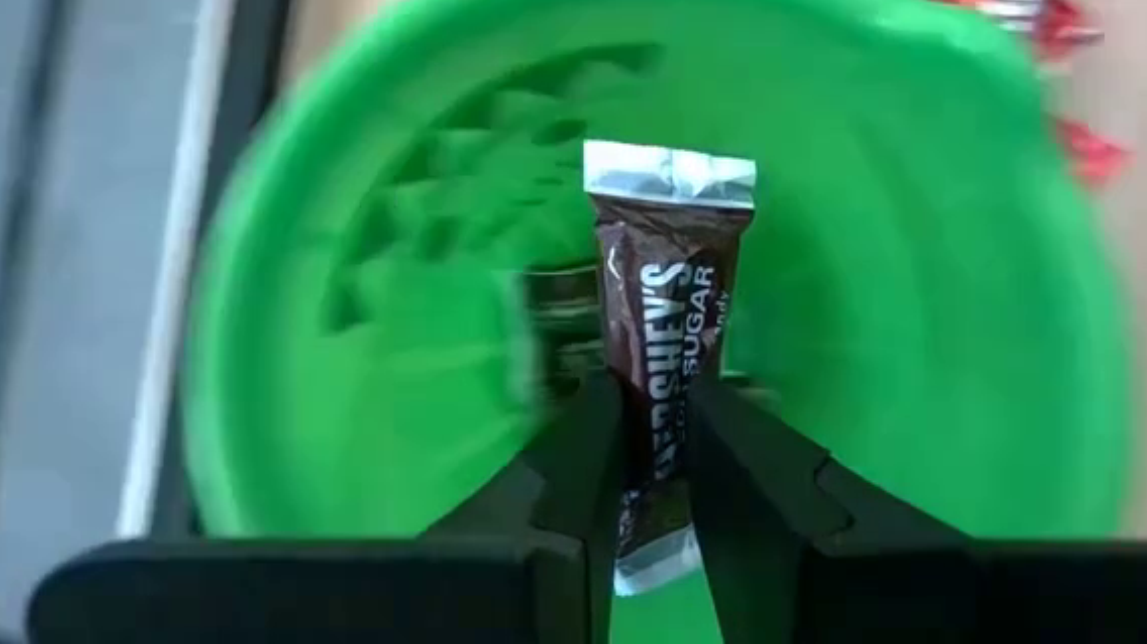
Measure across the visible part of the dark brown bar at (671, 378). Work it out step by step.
True span ≈ 7.1 cm
Opposite edges: (671, 150), (671, 578)
Span in pixels = 578 − 150 = 428 px
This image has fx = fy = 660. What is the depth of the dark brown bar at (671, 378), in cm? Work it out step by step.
Depth = focal length × true span ÷ span in pixels = 660 × 7.1 ÷ 428 = 10.9 cm
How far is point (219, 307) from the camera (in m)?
0.128
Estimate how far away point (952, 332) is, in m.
0.133
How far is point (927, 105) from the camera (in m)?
0.114
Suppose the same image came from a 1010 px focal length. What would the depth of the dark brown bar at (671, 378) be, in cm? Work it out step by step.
Depth = focal length × true span ÷ span in pixels = 1010 × 7.1 ÷ 428 = 16.8 cm
